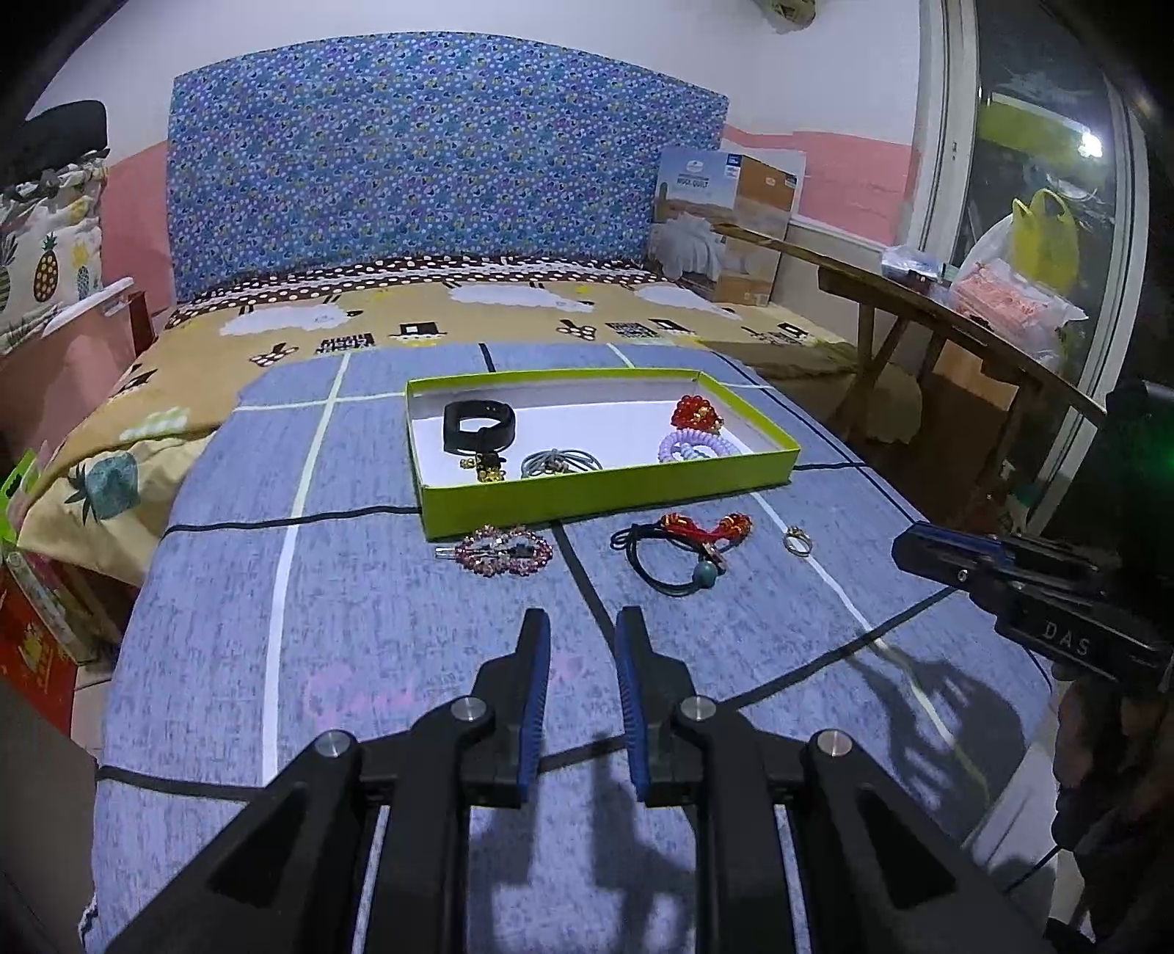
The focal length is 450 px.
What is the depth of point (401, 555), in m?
0.224
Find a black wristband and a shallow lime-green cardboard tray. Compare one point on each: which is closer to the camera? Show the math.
Black wristband: at (491, 439), depth ≈ 30.3 cm
Shallow lime-green cardboard tray: at (450, 511), depth ≈ 23.1 cm
Depths: 23.1 < 30.3
Closer to the camera: shallow lime-green cardboard tray
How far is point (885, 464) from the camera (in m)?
1.088
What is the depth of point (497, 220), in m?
1.243
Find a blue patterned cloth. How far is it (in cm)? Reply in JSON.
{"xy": [344, 150], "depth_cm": 88.2}
